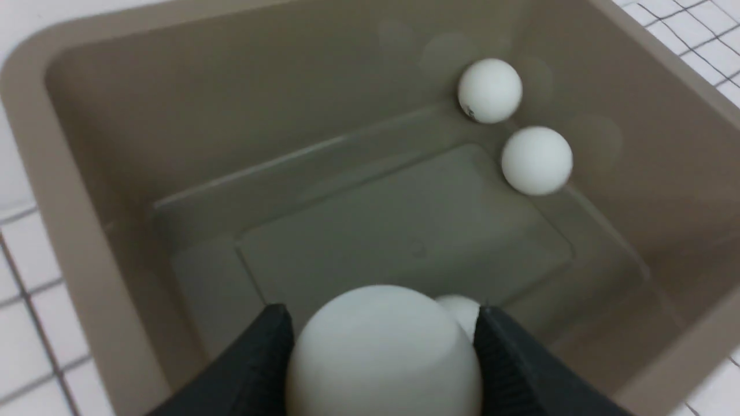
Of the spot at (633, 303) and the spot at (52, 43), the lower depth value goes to the spot at (52, 43).
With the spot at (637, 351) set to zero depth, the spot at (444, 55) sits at 12.8 centimetres.
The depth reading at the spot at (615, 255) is 31.5 centimetres.
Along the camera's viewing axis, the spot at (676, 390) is 17.0 centimetres out.
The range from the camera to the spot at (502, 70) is 32.6 centimetres.
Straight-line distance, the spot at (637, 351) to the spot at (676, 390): 2.6 centimetres.
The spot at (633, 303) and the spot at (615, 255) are 4.0 centimetres apart.
